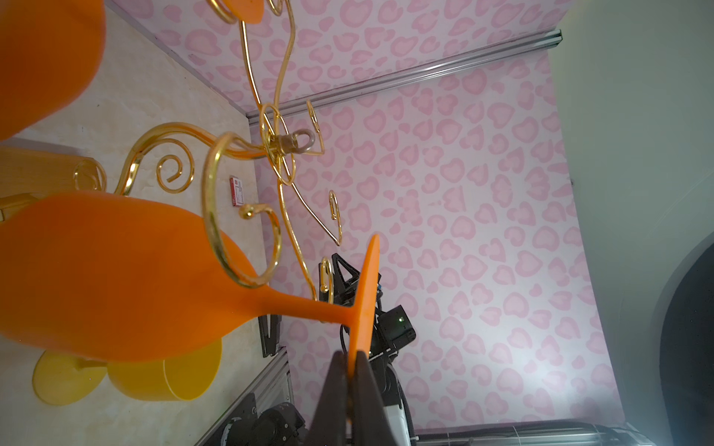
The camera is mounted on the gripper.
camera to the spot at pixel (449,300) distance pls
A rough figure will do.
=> About 0.76 m from the camera.
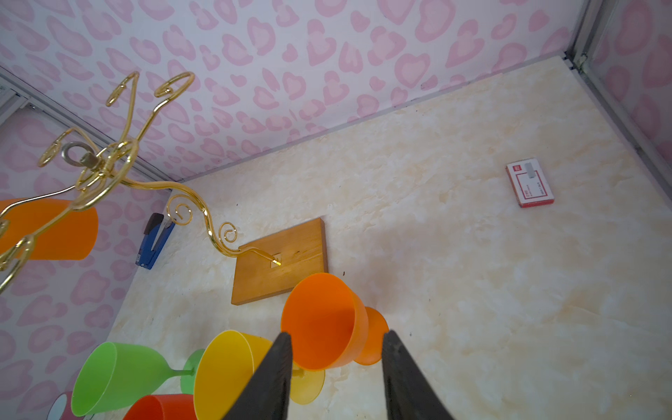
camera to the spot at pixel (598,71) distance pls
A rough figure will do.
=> About 0.43 m from the camera.
